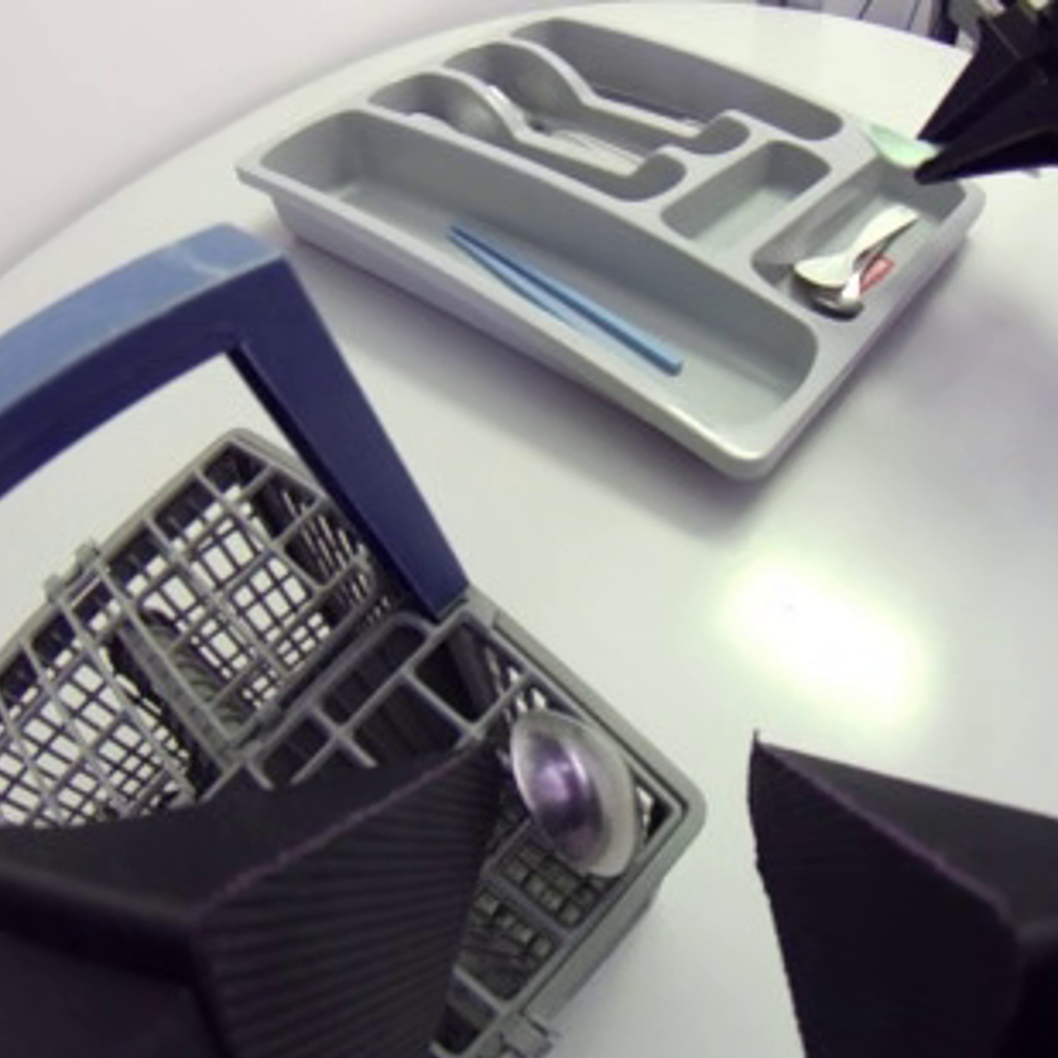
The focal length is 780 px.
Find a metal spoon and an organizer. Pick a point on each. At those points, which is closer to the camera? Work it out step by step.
Metal spoon: at (570, 765), depth: about 10.2 cm
Organizer: at (590, 138), depth: about 46.4 cm
Depths: 10.2 < 46.4
Answer: metal spoon
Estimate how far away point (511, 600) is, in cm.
28.8
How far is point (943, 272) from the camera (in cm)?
40.2
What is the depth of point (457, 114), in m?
0.445
